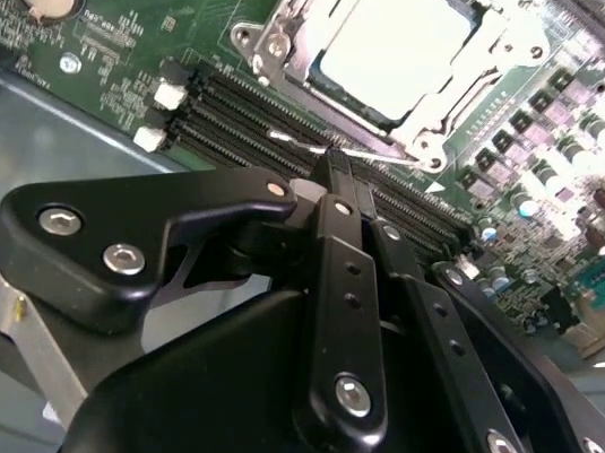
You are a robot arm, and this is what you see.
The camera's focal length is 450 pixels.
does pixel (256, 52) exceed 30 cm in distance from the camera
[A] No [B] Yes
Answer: [A]
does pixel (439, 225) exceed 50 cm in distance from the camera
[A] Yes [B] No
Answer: [B]
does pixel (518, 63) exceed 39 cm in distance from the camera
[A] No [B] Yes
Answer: [A]
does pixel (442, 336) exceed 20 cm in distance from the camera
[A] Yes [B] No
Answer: [B]
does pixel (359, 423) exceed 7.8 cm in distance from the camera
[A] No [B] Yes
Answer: [A]
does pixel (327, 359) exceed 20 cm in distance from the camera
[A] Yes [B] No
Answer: [B]
